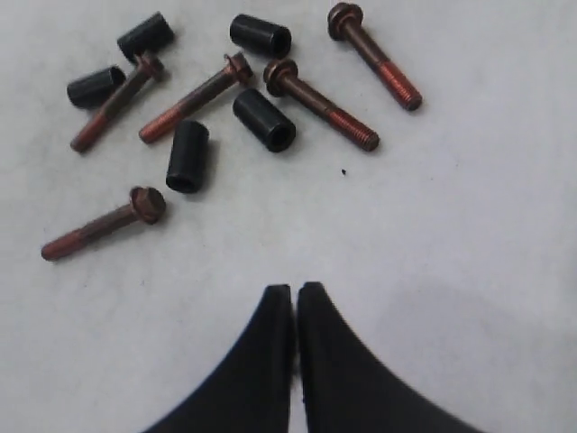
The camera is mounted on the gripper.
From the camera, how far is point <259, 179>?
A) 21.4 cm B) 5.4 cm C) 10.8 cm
A
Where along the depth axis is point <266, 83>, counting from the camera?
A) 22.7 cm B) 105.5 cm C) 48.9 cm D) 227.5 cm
A
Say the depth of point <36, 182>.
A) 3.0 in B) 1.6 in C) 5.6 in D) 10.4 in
D
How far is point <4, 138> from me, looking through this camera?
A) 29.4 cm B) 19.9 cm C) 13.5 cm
A
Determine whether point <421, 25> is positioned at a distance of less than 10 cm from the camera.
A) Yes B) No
B
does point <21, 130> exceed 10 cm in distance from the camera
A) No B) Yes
B
